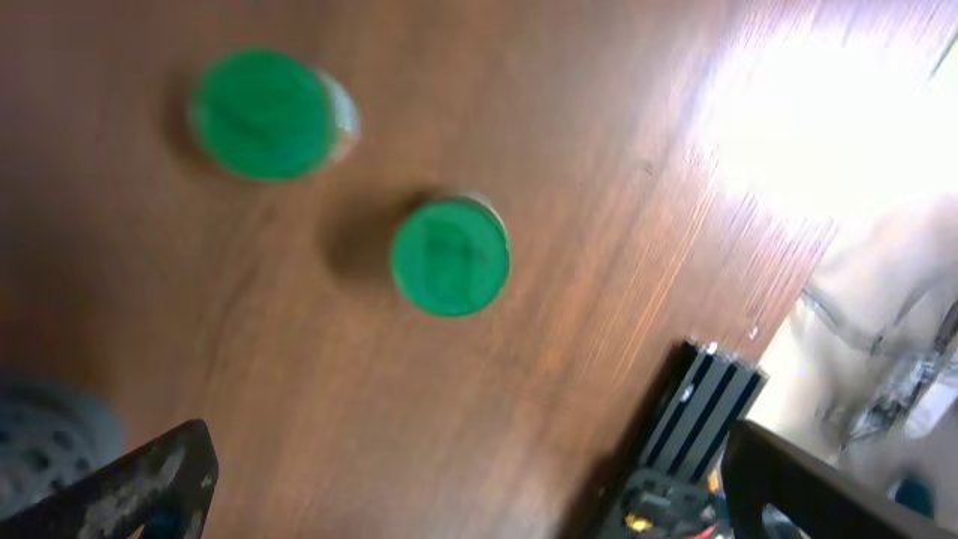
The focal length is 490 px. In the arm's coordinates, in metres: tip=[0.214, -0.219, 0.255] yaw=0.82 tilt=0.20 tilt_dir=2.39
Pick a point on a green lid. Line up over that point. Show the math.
Green lid: pixel (451, 244)
Spot straight below the gripper: (476, 257)
Offset right in the picture: about -0.015 m
Offset up in the picture: about 0.007 m
Picture right, in the arm's axes = (cos(yaw), sin(yaw)) = (cos(0.82), sin(0.82)) = (0.682, 0.731)
Picture up, in the arm's axes = (-sin(yaw), cos(yaw)) = (-0.731, 0.682)
Move = offset right * picture right + offset up * picture up = -0.015 * (0.682, 0.731) + 0.007 * (-0.731, 0.682) = (-0.015, -0.006) m
Goal = tip + move = (0.214, -0.219) + (-0.015, -0.006) = (0.199, -0.225) m
Distance to move = sqrt((-0.015)^2 + (-0.006)^2) = 0.016 m
Lined up before moving (within 0.02 m)? 0.016 < 0.02, so yes
